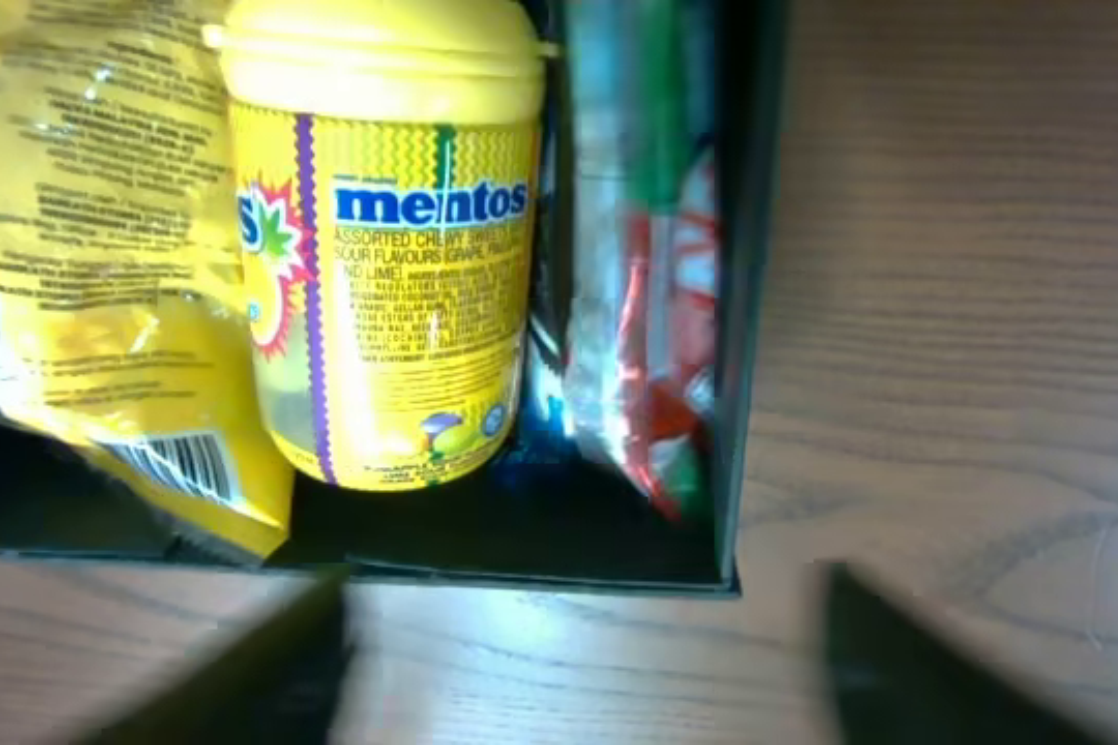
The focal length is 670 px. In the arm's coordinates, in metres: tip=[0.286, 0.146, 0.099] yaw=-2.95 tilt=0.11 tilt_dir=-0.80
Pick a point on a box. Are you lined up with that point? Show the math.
Box: at (13, 497)
Where the gripper would land: (591, 449)
Offset right in the image ~ -0.133 m
Offset up in the image ~ -0.015 m
Image right, in the arm's axes = (cos(yaw), sin(yaw)) = (cos(-2.95), sin(-2.95)) = (-0.982, -0.190)
Image up, in the arm's axes = (-sin(yaw), cos(yaw)) = (0.190, -0.982)
Move = offset right * image right + offset up * image up = -0.133 * (-0.982, -0.190) + (-0.015) * (0.190, -0.982) = (0.128, 0.040) m
New position = tip + move = (0.286, 0.146) + (0.128, 0.040) = (0.414, 0.186) m
Length of the move = sqrt(0.128**2 + 0.040**2) = 0.134 m
Lined up (within 0.02 m)? 0.134 >= 0.02, so no
